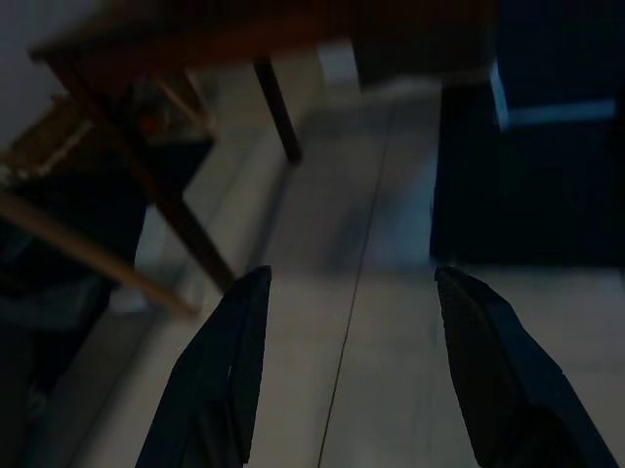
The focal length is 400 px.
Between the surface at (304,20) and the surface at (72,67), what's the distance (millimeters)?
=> 368
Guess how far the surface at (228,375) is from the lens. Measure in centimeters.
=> 7.1
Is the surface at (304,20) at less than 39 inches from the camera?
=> Yes
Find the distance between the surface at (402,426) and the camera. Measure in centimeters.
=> 73.2
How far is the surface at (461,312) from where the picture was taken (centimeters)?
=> 9.5
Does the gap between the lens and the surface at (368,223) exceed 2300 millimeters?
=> No
